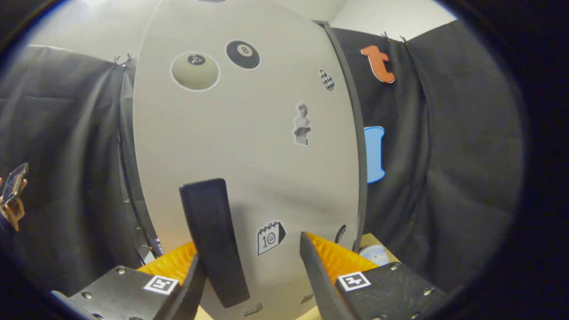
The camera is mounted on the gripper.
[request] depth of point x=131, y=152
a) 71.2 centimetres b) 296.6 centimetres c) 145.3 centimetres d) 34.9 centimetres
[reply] a) 71.2 centimetres
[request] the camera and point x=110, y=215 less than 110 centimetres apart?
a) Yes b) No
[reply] a) Yes
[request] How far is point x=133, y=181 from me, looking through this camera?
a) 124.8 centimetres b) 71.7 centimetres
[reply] b) 71.7 centimetres
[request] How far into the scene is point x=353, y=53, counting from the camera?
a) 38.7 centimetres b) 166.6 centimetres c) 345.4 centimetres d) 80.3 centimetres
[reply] d) 80.3 centimetres
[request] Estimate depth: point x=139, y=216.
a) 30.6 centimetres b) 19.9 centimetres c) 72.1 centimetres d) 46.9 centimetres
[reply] c) 72.1 centimetres
